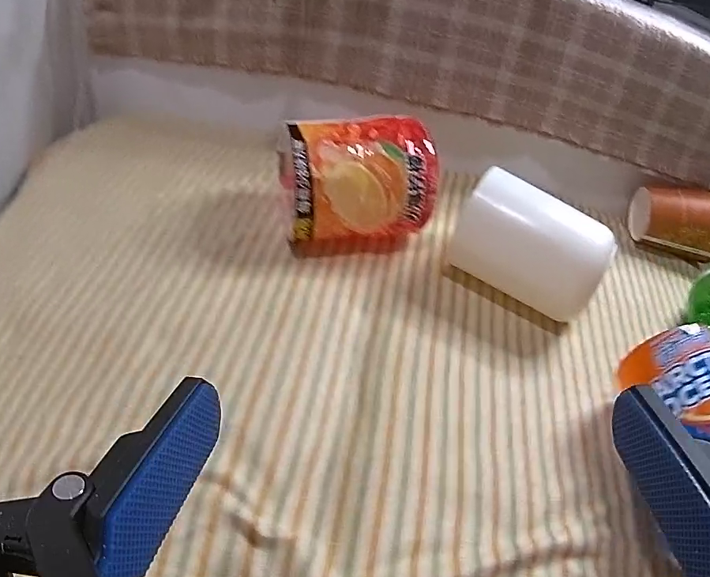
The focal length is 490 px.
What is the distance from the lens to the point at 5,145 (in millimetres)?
344

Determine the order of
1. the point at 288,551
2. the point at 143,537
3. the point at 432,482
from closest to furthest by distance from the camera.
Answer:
the point at 143,537 < the point at 288,551 < the point at 432,482

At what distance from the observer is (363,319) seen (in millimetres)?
294

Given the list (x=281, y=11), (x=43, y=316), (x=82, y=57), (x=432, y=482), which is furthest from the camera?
(x=82, y=57)

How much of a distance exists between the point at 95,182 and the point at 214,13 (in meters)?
0.172

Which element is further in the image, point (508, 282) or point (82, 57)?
point (82, 57)

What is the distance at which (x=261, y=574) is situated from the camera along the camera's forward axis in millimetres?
180

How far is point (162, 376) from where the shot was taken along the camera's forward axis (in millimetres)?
244

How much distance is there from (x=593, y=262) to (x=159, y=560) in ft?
0.925

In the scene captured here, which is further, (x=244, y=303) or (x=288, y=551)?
(x=244, y=303)

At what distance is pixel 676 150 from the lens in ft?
1.206

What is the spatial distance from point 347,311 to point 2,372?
215 mm

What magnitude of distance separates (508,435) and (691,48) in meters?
0.351

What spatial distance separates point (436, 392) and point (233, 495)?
0.123 meters

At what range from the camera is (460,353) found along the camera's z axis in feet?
0.934

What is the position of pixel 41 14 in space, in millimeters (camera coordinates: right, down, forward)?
(-298, -238, 325)

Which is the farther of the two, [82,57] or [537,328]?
[82,57]

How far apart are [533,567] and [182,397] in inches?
7.24

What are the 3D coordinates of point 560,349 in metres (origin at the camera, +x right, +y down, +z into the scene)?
(0.132, 0.042, 0.295)

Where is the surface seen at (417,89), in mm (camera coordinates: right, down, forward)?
(49, -163, 375)

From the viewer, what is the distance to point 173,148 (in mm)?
396

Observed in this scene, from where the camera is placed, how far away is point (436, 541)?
201 mm

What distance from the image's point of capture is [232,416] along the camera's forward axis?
23.5 centimetres
